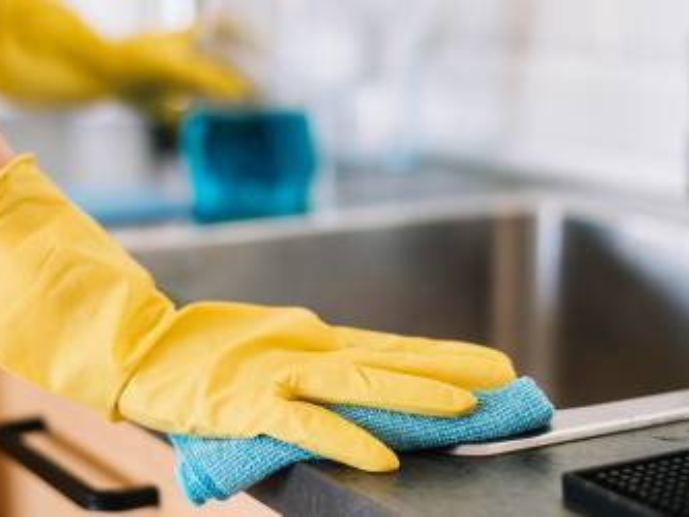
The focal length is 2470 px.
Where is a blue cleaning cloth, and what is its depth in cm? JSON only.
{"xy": [390, 427], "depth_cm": 112.9}
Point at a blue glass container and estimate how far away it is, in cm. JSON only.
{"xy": [249, 162], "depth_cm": 176.5}
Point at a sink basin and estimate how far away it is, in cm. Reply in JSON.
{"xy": [518, 286], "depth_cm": 178.0}
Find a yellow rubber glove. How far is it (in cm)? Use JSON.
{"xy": [164, 350], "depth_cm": 119.5}
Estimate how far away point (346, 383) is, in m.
1.14
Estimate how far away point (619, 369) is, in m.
1.68
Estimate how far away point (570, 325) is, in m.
1.75
